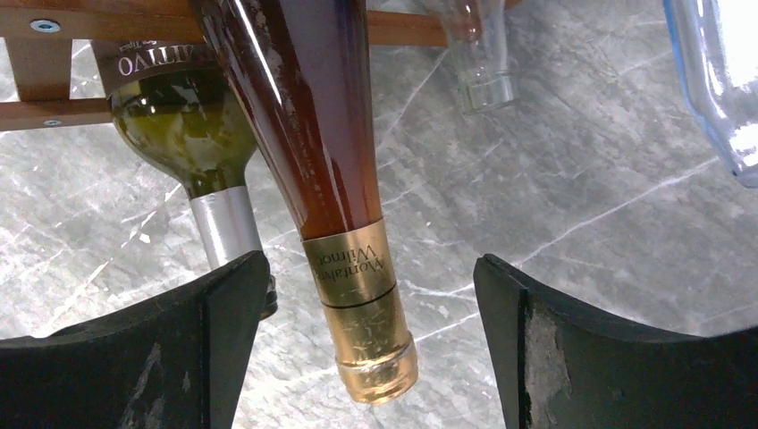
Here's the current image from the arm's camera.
Query: Looking at the image, how far left or right of the fingertips is the bottle at <180, 122>?
Result: Best guess: 3.5 inches left.
Query: Looking at the gripper, is the wine rack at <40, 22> off to its left or its right?
Result: I'm going with left.
Query: From this vantage point, how far off is the wine rack?
Result: It's about 4.9 inches away.
Query: remaining gripper advance to the bottle at <180, 122>?
Result: Looks like 2.5 inches.
